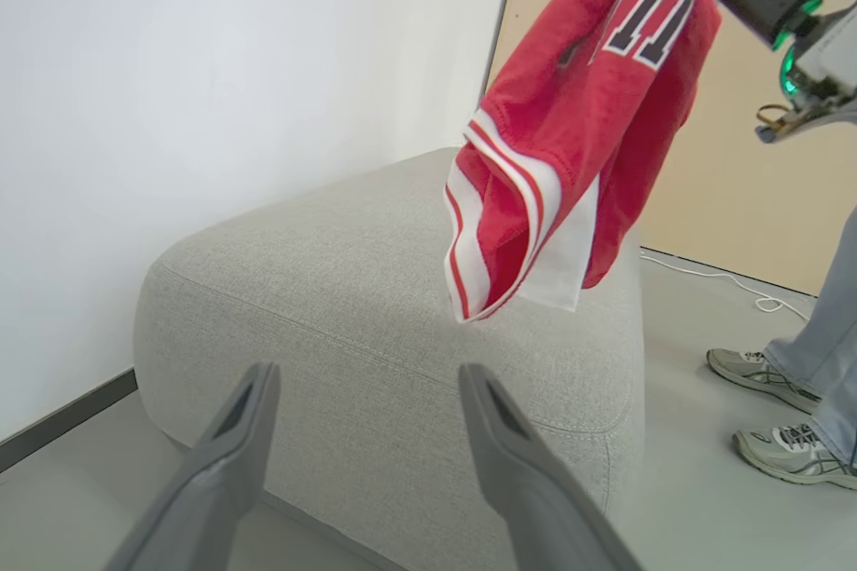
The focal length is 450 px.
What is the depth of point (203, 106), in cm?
69.2
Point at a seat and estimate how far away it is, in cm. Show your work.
Position in the image: (359, 298)
Edge pixels: (189, 236), (637, 472)
Size in pixels = √((637 − 189)² + (472 − 236)²) = 506 px
True size ≈ 52.4 cm
Depth = focal length × true size ÷ size in pixels = 450 × 52.4 ÷ 506 = 46.6 cm
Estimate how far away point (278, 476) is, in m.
0.502
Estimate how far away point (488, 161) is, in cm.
22.4
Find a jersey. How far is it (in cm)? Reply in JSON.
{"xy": [573, 148], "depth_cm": 19.9}
